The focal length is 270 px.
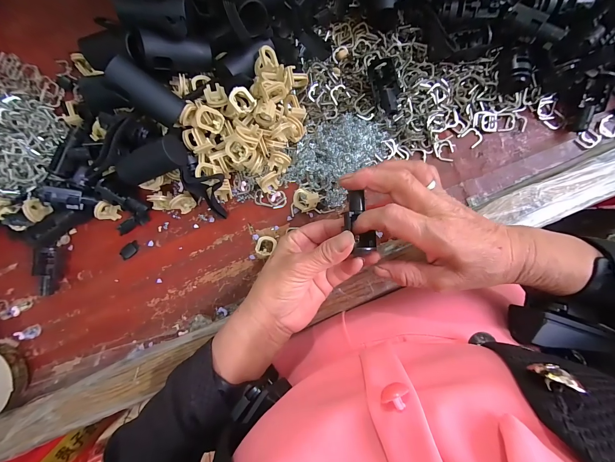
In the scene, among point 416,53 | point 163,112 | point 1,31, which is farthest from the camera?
point 1,31

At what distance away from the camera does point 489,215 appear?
273 mm

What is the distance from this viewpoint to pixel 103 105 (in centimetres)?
26.9

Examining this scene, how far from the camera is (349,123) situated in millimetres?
285

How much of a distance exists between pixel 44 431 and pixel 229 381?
0.840 ft

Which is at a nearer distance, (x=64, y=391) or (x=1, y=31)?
(x=64, y=391)

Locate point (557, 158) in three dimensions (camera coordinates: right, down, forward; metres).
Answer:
(0.262, -0.076, 0.285)

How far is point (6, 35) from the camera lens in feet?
1.091

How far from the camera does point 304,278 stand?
0.212 m

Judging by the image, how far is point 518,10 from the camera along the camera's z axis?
9.64 inches

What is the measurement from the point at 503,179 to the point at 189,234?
0.351 m

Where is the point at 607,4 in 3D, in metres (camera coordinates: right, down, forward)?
(0.267, -0.201, 0.242)

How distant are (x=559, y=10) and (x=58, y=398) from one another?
62.2 centimetres

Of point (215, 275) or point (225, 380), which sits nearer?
point (225, 380)

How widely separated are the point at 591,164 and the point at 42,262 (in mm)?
585

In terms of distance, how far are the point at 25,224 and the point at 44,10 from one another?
267mm

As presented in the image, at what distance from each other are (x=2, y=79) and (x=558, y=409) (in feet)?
1.904

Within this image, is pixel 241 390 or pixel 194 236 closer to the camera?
pixel 241 390

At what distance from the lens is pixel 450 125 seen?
29.4cm

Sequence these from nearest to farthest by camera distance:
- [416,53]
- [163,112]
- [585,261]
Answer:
[585,261] < [163,112] < [416,53]

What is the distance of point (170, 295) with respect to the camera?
0.309 meters

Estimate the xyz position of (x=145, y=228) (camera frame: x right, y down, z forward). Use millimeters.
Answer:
(-186, -3, 312)

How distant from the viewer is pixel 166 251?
312 millimetres
